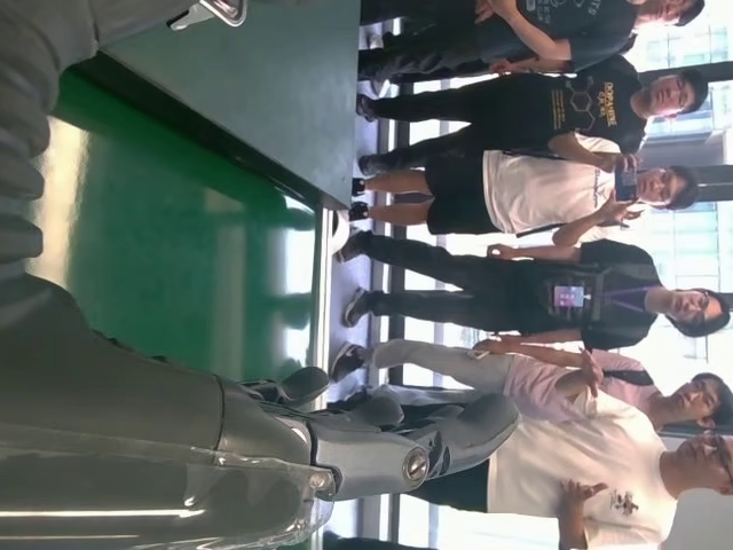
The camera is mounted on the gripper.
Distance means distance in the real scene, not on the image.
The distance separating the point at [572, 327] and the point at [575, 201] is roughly 0.4 m.
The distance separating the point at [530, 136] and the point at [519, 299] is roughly 0.5 m.
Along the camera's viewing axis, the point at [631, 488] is 1.2 m out.
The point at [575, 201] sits 1.5 m from the camera.
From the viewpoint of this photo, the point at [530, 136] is 1.6 m away.
